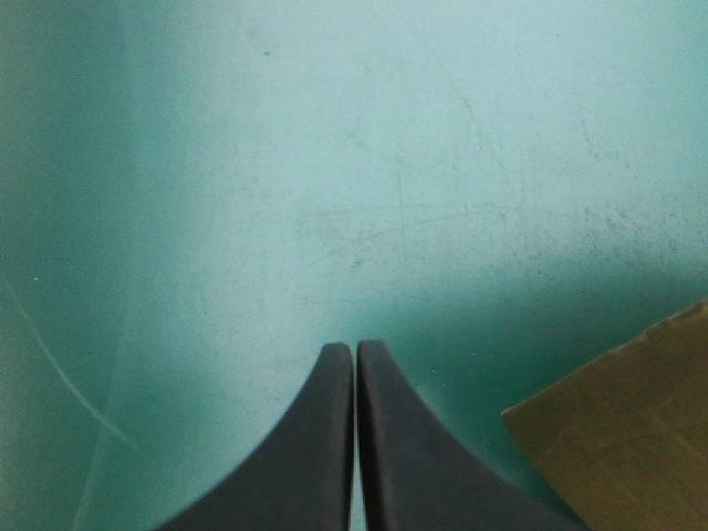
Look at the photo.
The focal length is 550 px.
Say the depth of point (74, 43). Measure in cm. Round it. Spell it out.
Answer: Thirty centimetres
Now find how far point (662, 219) is from point (340, 219). Measure in cm. Round it. Spell it out.
Answer: Twenty-six centimetres
Which one is closer to the lens, point (691, 216) or point (340, 219), in this image?
Answer: Point (340, 219)
What's the depth of point (185, 259) in this frame in cm? Round it. Spell it out.
Answer: Thirty centimetres
Tell me how far into the scene point (231, 403) sits, measured from the camera. Measure in cm. Round it. Spell it out.
Answer: Twenty-nine centimetres
depth of point (662, 219)
Measure in cm. Round it. Spell it out.
Answer: Forty-two centimetres
